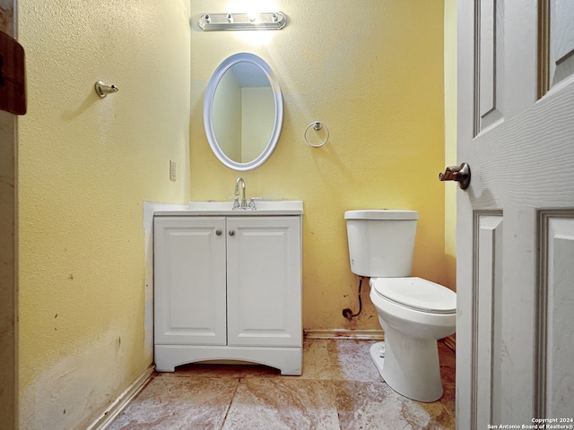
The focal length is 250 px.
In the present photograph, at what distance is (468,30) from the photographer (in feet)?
1.88

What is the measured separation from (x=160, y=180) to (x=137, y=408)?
0.98 metres

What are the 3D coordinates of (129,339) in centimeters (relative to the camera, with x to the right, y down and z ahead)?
(-64, 51, 101)

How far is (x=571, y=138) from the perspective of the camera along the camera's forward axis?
0.33 m

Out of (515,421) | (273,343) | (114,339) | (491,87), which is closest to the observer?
(515,421)

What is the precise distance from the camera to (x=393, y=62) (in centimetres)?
155

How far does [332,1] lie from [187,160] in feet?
4.45

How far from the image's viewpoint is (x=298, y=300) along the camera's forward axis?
3.74ft

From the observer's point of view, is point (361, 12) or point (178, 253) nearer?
point (178, 253)

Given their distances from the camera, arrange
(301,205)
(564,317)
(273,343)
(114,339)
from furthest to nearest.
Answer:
(301,205) → (273,343) → (114,339) → (564,317)

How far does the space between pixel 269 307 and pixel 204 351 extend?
1.23ft

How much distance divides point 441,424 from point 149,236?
139 centimetres

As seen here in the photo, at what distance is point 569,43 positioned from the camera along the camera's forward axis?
34 centimetres

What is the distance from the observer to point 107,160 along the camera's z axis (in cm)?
90

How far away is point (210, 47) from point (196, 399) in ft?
6.37

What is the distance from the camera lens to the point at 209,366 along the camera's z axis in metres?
1.22

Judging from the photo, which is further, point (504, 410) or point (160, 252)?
point (160, 252)

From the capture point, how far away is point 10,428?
40 centimetres

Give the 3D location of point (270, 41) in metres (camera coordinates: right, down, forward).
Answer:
(-0.11, -1.11, 1.57)

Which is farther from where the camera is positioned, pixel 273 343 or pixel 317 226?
pixel 317 226

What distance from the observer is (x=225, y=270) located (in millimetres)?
1157

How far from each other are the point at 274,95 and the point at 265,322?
133 cm

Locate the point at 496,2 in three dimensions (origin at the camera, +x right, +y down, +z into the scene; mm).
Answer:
(412, -420, 486)
